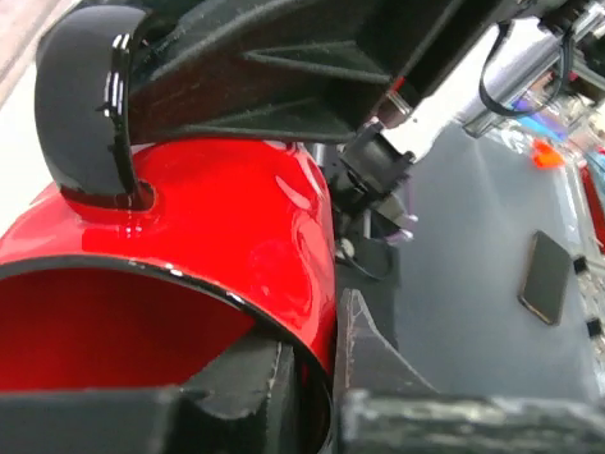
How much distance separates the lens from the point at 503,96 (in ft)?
2.369

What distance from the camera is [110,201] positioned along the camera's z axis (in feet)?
0.355

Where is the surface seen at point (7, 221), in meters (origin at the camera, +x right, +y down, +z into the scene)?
(-0.284, -0.005, 0.503)

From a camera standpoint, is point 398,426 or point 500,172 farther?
point 500,172

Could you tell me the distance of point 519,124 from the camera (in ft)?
3.197

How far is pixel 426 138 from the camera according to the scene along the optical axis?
0.545 m

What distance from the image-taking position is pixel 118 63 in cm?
10.0

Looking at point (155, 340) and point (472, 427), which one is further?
point (155, 340)

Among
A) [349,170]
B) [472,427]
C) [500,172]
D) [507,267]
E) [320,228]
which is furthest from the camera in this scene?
[500,172]

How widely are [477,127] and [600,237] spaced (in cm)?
156.7

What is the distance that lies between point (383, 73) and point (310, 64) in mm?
24

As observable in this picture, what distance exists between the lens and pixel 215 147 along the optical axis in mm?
136

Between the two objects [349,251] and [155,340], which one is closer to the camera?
[155,340]

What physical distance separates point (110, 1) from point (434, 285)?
0.637 meters

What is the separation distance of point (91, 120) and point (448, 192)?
754mm

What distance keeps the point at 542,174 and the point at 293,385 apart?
99.8 cm

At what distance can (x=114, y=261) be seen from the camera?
95mm

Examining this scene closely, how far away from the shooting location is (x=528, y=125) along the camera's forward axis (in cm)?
98.6

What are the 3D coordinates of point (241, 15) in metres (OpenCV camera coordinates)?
(-0.013, -0.045, 0.110)

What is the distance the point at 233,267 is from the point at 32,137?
0.539 meters

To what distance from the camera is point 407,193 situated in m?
0.758

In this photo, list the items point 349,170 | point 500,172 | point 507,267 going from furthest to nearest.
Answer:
point 500,172 > point 507,267 > point 349,170

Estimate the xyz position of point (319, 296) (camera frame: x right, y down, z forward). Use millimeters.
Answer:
(4, 16, 114)
